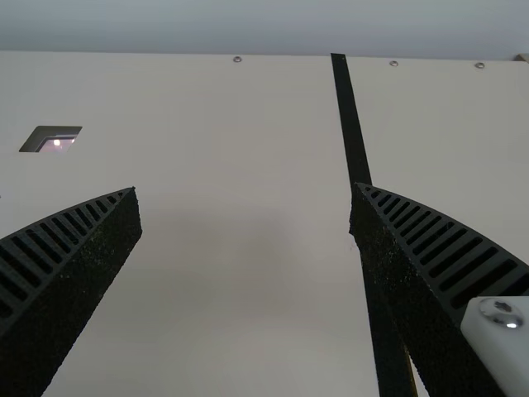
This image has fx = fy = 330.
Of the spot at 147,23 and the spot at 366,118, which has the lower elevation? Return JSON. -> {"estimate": "spot at 366,118"}
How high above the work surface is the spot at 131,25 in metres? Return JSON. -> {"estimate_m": 0.019}
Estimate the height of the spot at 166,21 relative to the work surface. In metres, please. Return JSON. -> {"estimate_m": 0.027}
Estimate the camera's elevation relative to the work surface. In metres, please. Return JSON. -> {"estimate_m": 0.278}
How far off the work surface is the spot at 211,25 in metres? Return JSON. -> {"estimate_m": 0.021}
